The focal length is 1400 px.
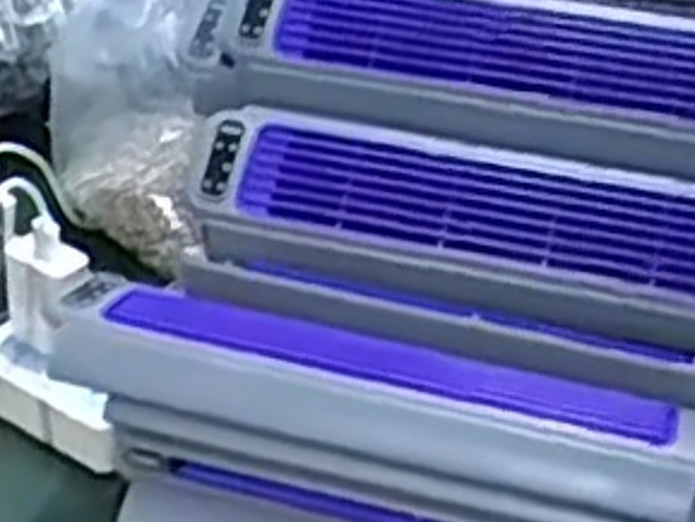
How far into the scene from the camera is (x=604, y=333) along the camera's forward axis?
64.2cm

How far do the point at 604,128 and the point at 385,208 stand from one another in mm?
115

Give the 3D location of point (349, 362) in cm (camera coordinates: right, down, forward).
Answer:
(0.1, 4.5, 62.7)

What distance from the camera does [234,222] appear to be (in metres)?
0.678

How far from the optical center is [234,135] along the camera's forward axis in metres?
0.681

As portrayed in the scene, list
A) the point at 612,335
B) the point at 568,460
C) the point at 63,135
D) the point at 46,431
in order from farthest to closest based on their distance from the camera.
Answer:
the point at 63,135 → the point at 46,431 → the point at 612,335 → the point at 568,460

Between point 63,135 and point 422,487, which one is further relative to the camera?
point 63,135

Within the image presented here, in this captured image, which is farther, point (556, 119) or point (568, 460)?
point (556, 119)

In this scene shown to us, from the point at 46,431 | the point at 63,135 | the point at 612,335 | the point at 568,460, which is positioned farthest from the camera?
the point at 63,135

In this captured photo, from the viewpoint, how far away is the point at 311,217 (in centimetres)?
67.6

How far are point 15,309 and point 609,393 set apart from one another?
0.308m

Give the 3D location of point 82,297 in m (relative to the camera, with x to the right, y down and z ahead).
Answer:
(-0.116, 0.016, 0.625)

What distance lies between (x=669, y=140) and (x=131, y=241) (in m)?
0.342

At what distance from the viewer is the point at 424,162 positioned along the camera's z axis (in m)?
0.672

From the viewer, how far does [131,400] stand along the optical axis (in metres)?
0.611

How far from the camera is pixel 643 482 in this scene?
0.567 m

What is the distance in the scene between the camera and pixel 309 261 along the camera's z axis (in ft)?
2.215

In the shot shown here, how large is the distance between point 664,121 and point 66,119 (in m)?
0.390

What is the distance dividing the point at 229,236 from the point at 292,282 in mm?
45

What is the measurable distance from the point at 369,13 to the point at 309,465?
0.788 ft

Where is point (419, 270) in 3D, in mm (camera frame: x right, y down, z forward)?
(34, 5, 661)

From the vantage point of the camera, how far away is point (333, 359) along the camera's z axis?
24.66 inches

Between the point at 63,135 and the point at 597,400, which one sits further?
the point at 63,135
